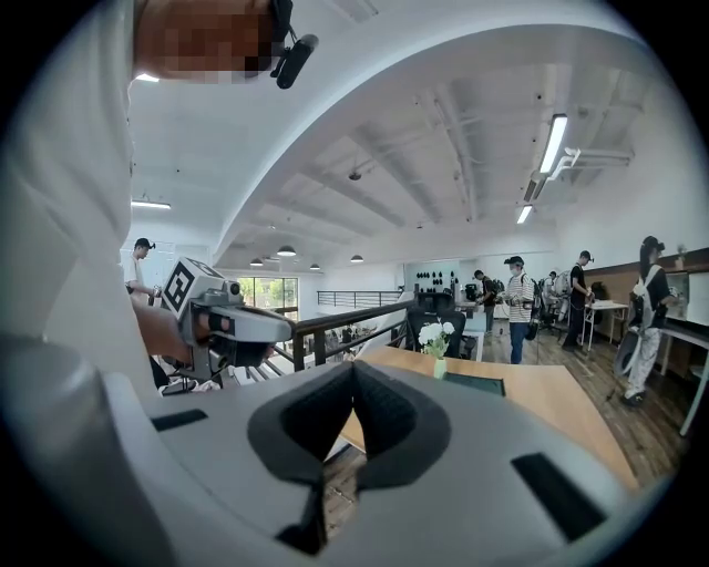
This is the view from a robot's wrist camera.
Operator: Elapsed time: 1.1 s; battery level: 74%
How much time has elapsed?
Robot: 1.1 seconds
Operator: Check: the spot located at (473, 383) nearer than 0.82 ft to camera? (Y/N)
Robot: N
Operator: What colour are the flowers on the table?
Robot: The flowers are white.
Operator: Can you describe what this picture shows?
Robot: It is a fisheye view past a gripper's dark jaws into a bright upstairs room, where several people wearing head-mounted gear stand near tables and a wooden table holds a small vase of flowers.
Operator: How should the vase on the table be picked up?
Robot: Grip the vase gently around its body and keep it upright so the flowers don't tip out.
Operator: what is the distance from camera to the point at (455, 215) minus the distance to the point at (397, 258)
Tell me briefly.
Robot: I'd say -4.2 ft.
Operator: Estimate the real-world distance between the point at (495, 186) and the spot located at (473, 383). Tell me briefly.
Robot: Approximately 15.1 ft.
